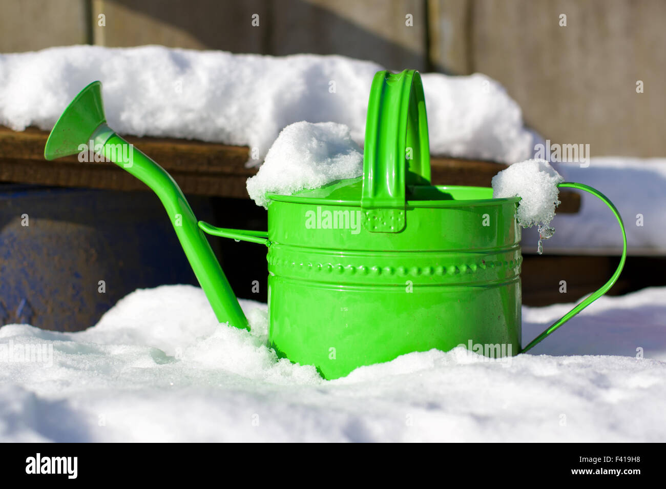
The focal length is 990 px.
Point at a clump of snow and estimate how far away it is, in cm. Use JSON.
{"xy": [306, 160], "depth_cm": 68.9}
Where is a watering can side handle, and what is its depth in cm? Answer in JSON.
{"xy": [603, 287], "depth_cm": 68.7}
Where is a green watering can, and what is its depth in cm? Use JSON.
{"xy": [359, 246], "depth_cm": 65.5}
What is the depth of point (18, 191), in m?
0.884
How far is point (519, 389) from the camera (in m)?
0.614
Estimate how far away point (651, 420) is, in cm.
58.6
